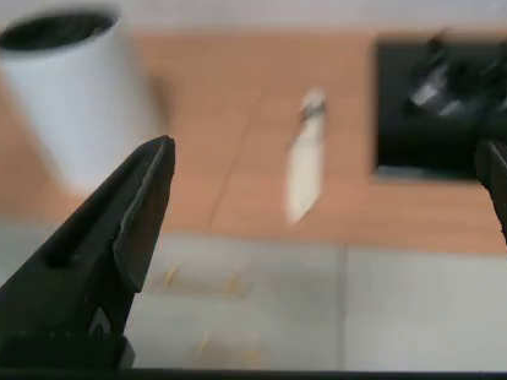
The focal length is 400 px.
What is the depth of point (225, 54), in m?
0.76
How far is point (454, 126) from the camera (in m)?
0.54
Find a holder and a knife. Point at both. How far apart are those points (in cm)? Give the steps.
Holder: pixel (70, 91), depth ≈ 43.6 cm
Knife: pixel (305, 155), depth ≈ 51.4 cm
Difference across the image ≈ 26.7 cm
Depth difference = 51.4 − 43.6 = 7.8 cm
Straight-line distance = √(difference across the image² + depth difference²) = √(26.7² + 7.8²) = 27.8 cm
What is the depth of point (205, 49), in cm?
77.7
